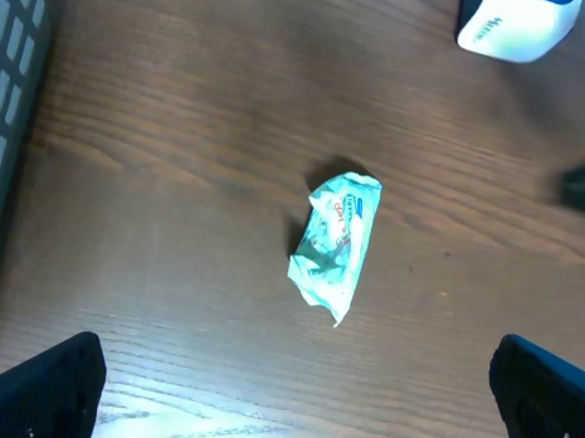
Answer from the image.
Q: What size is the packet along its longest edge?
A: ~11.3 centimetres
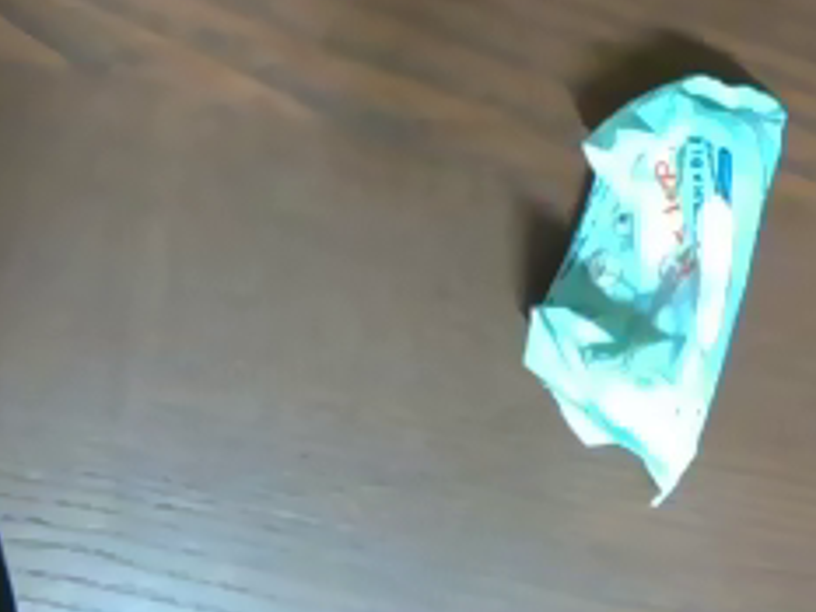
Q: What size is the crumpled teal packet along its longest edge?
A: ~11.3 centimetres
